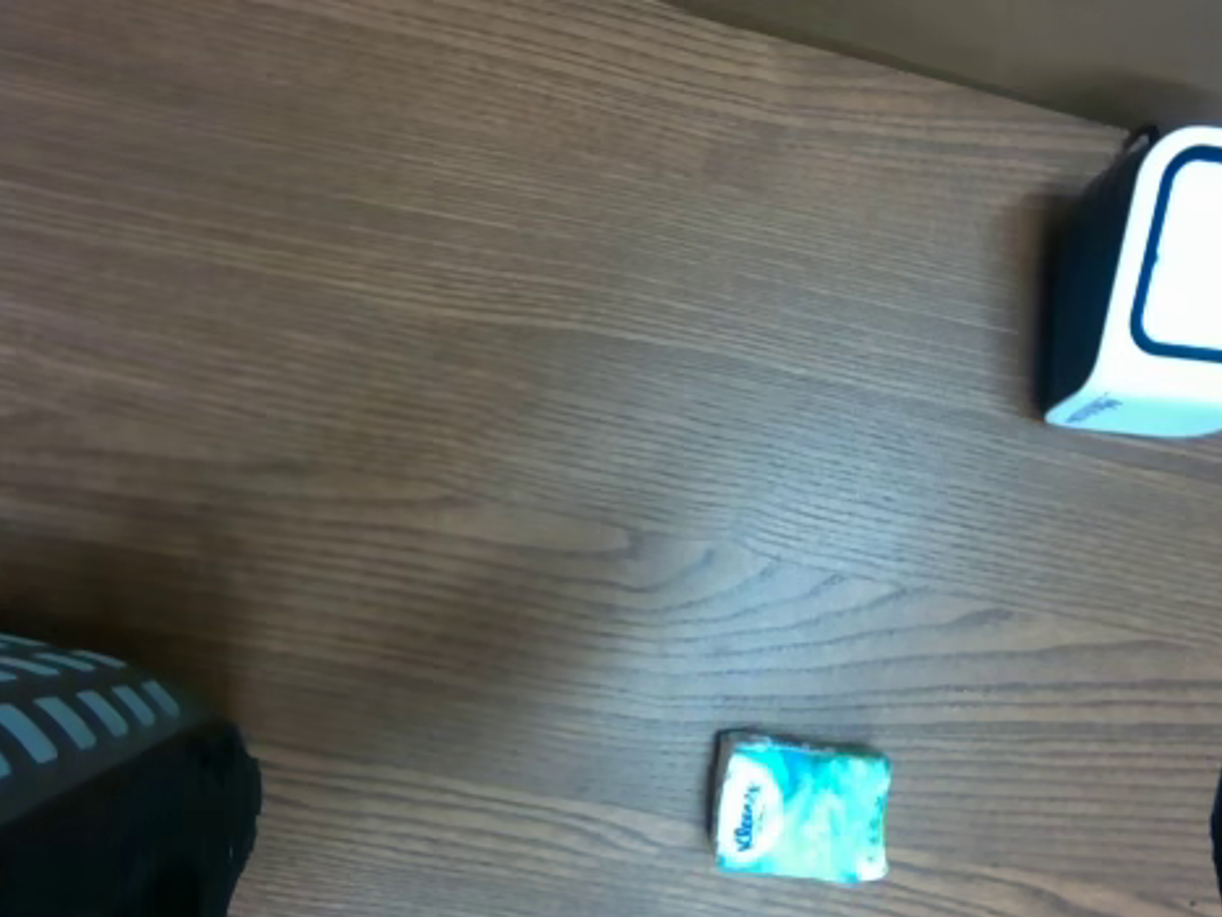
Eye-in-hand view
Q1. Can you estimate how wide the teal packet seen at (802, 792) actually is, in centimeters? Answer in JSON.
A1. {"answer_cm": 7.3}

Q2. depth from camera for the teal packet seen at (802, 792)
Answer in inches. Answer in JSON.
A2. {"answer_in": 14.3}

